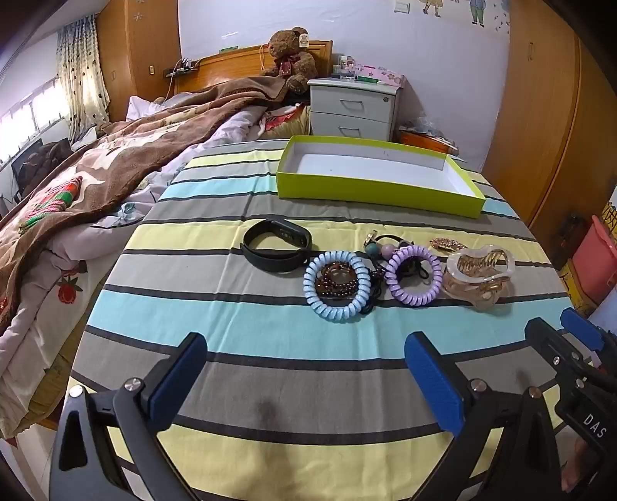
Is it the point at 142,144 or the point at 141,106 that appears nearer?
the point at 142,144

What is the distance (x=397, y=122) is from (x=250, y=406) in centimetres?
153.3

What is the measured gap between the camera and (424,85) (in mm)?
954

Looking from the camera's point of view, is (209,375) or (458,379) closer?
(458,379)

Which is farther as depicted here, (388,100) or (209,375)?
(388,100)

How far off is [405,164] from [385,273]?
27.2 cm

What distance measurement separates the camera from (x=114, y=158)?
56.8 centimetres

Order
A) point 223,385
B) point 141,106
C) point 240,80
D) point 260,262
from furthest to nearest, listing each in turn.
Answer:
point 141,106
point 240,80
point 260,262
point 223,385

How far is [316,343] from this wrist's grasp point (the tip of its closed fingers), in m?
0.037

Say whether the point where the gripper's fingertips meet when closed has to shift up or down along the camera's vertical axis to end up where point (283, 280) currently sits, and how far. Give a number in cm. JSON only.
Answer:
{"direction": "up", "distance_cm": 2.2}

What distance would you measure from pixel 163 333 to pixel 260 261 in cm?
10.3

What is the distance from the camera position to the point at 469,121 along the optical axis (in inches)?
38.39

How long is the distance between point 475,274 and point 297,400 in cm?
17.9

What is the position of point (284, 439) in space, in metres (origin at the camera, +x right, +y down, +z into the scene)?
(-0.012, 0.106, 0.115)

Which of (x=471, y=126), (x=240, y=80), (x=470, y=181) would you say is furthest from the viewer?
(x=471, y=126)

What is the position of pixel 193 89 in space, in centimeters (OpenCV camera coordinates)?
(-95.5, -150.6, 144.1)

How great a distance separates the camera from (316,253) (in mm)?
219

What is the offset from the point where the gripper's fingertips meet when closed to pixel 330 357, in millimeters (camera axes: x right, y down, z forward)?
(18, 29, 23)

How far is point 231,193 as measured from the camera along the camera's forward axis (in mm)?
291

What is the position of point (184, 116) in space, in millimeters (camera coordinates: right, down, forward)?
(-589, -729, 884)

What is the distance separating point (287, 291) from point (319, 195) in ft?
0.441

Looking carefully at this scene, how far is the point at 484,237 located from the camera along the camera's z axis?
0.237 m

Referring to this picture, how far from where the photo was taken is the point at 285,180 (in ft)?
0.854

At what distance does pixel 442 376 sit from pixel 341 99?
1123mm

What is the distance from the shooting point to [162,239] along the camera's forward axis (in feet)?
0.772

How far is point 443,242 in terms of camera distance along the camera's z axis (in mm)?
227

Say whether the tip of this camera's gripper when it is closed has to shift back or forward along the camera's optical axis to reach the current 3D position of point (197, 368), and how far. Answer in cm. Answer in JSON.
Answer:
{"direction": "back", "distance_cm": 3.2}
